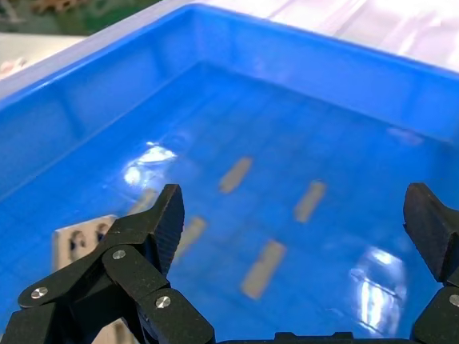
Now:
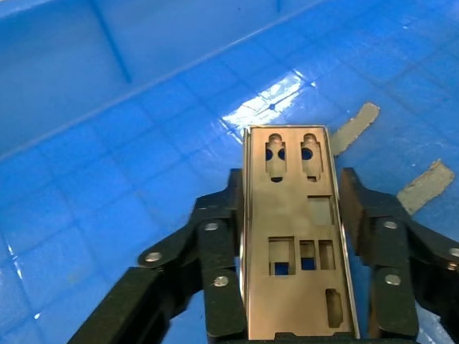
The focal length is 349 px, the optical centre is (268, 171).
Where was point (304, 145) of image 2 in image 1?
[99, 232]
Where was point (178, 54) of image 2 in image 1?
out of view
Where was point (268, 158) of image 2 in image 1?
[72, 248]
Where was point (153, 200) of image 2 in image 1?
out of view
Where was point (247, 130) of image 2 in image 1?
[57, 232]
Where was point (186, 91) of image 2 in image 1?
[7, 215]
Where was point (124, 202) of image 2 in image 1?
out of view
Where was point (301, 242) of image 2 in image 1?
hidden
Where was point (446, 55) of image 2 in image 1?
[203, 142]
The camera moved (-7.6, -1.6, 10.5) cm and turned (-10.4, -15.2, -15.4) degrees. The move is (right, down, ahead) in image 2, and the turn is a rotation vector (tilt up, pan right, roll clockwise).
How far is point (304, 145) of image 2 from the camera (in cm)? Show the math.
Match in image 1: (99, 232)
Lens distortion: small
Corrected for the turn = (99, 232) rotated by (10.4, 15.2, 15.4) degrees = (201, 135)
Disparity in x = 201 - 304 = -103 px
Pixels from centre = 201 - 268 = -67 px
Depth = (focal length * move right - pixels from centre * move ahead) / disparity = (349 * (-7.6) - (-67) * 10.5) / (-103) = (-2652.4 - (-703.5)) / (-103) = -1948.9 / (-103) = 18.9 cm
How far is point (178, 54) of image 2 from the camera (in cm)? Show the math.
Match in image 1: out of view, so can't triangulate
Depth by eye ~ 22.5 cm
